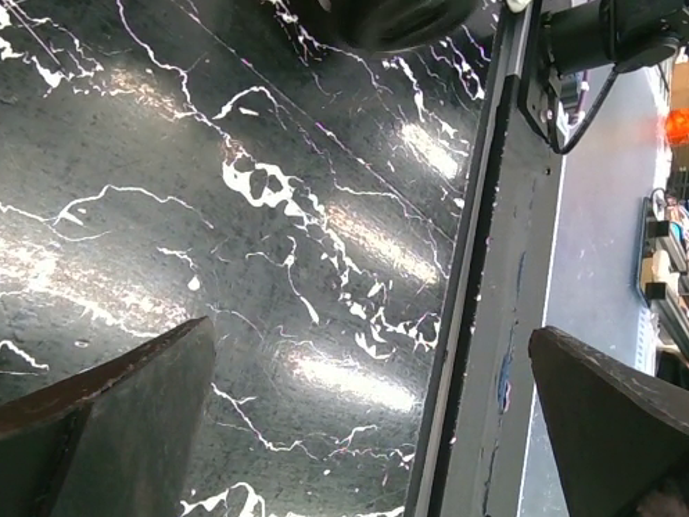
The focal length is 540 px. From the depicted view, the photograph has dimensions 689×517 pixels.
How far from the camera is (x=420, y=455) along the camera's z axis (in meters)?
0.368

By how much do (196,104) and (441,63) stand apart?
226mm

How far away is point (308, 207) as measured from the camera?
30.2cm

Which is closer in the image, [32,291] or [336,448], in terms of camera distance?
[32,291]

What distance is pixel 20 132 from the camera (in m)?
0.201

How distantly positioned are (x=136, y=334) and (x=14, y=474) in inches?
6.47

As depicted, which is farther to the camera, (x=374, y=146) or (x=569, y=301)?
(x=569, y=301)

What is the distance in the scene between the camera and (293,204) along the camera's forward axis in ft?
0.966

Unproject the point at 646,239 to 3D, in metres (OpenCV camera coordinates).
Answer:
(0.474, -0.031, 0.814)

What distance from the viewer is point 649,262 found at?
2.627 ft

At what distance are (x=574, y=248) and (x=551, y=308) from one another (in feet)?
0.320

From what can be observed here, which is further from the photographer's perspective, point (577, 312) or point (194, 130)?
point (577, 312)

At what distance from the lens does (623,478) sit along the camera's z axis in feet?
0.301

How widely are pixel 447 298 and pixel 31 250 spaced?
27.7 centimetres

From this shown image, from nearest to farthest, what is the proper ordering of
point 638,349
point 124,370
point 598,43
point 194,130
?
point 124,370
point 194,130
point 598,43
point 638,349

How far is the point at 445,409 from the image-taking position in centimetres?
39.4

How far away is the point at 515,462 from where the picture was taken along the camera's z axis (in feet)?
1.499

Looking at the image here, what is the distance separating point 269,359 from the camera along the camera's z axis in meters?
0.277

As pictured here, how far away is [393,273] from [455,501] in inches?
7.15

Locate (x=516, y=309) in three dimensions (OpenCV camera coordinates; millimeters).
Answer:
(154, 46, 474)

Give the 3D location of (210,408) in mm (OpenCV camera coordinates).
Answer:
(-61, 69, 250)

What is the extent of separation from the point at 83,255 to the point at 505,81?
420 mm

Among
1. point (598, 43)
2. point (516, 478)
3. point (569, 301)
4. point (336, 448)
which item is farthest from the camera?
point (569, 301)
